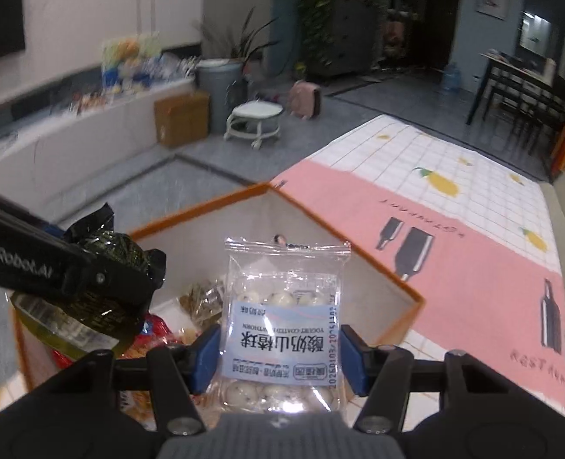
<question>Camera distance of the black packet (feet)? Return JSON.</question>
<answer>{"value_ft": 0.5}</answer>
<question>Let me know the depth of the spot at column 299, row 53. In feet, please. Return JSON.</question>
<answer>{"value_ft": 9.1}</answer>
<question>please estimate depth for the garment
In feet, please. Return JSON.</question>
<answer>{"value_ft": null}</answer>
